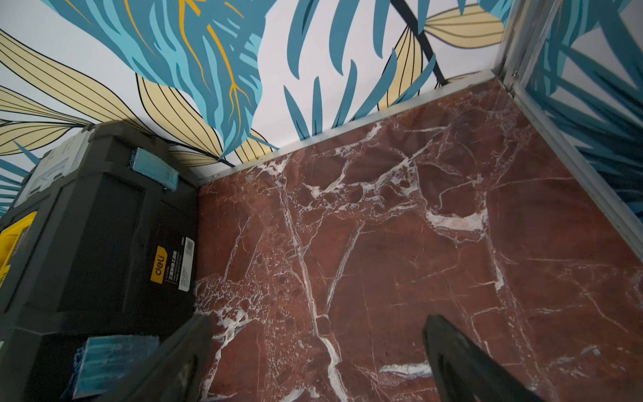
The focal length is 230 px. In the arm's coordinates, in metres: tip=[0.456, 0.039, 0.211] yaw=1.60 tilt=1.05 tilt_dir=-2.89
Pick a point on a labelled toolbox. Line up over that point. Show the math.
Labelled toolbox: at (104, 226)
Spot straight below the gripper: (379, 338)
Offset right in the image ≈ -0.298 m
Offset up in the image ≈ 0.108 m
Image right, in the arm's axes = (cos(yaw), sin(yaw)) = (cos(1.60), sin(1.60)) = (-0.029, 1.000)
Image up, in the arm's axes = (-sin(yaw), cos(yaw)) = (-1.000, -0.029)
Move = offset right × image right + offset up × image up = -0.298 × (-0.029, 1.000) + 0.108 × (-1.000, -0.029) = (-0.099, -0.301) m
New position = tip + move = (0.456, 0.039) + (-0.099, -0.301) = (0.357, -0.262) m
Distance to move = √((-0.099)² + (-0.301)²) = 0.317 m
Lined up already (within 0.02 m)? 0.317 ≥ 0.02, so no
